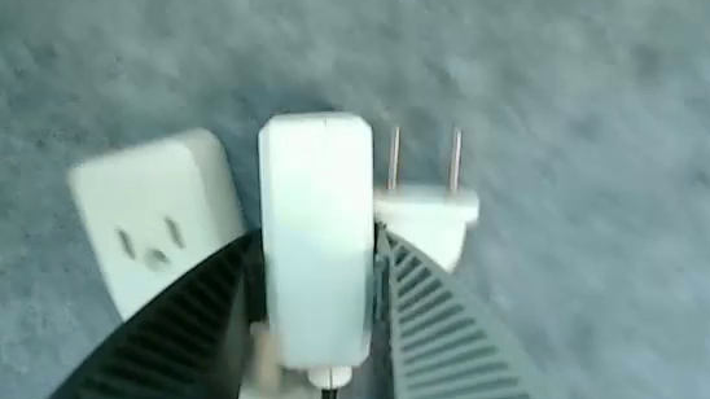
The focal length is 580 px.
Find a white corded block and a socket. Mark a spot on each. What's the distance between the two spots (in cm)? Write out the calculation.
White corded block: at (314, 183), depth ≈ 11.8 cm
Socket: at (157, 226), depth ≈ 13.8 cm
Difference across the image ≈ 3.8 cm
Depth difference = 13.8 − 11.8 = 2.0 cm
Straight-line distance = √(difference across the image² + depth difference²) = √(3.8² + 2.0²) = 4.3 cm
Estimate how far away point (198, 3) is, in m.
0.143
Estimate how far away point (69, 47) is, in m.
0.152
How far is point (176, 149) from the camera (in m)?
0.134
